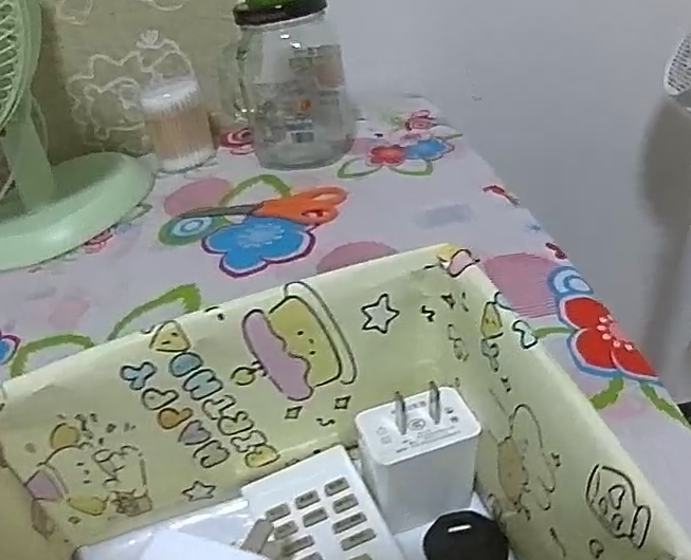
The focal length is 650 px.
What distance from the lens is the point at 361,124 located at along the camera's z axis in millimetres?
599

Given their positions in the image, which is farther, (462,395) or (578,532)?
(462,395)

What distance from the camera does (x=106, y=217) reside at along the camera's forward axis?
0.509m

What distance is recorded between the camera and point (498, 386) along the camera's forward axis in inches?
7.78

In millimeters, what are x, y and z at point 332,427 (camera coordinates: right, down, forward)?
(-5, 56, 243)

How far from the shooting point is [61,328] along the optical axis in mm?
402

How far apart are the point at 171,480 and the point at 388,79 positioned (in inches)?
20.28

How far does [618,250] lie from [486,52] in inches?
13.21

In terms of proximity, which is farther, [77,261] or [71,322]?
[77,261]

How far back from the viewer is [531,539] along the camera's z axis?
7.46 inches

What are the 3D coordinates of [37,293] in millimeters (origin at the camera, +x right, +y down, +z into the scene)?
(-227, 0, 447)

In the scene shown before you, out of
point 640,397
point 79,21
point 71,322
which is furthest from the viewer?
point 79,21

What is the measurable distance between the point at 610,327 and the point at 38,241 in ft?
1.385

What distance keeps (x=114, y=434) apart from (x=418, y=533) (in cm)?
11.9

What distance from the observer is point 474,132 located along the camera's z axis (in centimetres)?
69.6

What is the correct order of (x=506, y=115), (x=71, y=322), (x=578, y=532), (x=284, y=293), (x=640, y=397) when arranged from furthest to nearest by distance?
(x=506, y=115) > (x=71, y=322) > (x=640, y=397) > (x=284, y=293) > (x=578, y=532)

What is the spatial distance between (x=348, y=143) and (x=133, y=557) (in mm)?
392

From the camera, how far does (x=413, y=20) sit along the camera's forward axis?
61.8 cm

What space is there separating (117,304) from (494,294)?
287 millimetres

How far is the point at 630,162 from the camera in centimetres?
74.4

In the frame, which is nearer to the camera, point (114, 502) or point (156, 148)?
point (114, 502)

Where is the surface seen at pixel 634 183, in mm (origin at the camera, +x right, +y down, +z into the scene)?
(356, -136, 761)

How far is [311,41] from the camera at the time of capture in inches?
18.99
